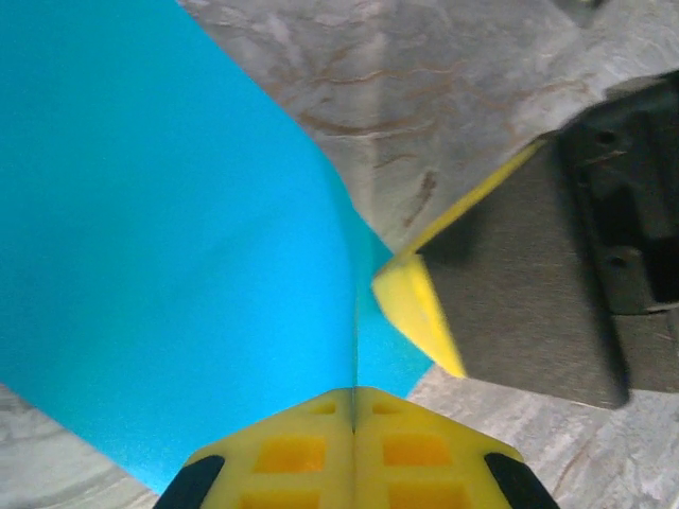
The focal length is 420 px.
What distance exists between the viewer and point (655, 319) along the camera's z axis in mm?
85

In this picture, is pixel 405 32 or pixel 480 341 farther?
pixel 405 32

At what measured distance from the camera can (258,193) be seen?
4.90 inches

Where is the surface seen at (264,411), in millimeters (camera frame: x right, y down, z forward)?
(-24, 47, 123)

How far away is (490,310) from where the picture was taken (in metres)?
0.095

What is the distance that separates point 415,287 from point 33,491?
0.105 metres

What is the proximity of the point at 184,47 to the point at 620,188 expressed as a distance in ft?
0.379

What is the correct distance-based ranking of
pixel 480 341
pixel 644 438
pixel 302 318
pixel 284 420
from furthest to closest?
pixel 644 438 > pixel 302 318 > pixel 480 341 > pixel 284 420

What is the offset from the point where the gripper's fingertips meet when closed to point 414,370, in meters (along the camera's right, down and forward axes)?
(0.023, 0.005, 0.051)

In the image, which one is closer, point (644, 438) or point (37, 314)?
point (37, 314)

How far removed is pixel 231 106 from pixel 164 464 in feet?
0.336

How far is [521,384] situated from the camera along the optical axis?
0.099m

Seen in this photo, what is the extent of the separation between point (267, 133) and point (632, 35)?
194 mm

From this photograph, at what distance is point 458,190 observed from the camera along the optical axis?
155mm

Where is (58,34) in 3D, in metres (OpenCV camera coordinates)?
(-0.073, -0.056, 0.105)

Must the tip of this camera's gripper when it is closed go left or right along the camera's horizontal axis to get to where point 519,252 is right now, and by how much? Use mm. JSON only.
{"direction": "right", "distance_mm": 35}

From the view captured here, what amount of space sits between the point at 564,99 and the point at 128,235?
18.0cm

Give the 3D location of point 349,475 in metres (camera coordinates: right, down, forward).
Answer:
(0.001, 0.031, 0.059)

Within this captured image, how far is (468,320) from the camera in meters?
0.099

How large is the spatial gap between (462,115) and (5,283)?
151 mm

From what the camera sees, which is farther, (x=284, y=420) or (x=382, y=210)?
(x=382, y=210)

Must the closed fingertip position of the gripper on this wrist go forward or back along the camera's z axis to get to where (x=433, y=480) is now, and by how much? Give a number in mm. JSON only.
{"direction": "back", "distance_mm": 35}

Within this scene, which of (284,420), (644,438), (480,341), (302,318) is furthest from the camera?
(644,438)

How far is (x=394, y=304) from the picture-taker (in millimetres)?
123

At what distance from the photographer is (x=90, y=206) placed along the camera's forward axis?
0.350 feet

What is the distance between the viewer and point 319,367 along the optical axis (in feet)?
0.428

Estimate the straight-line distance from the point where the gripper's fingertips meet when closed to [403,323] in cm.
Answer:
3.8
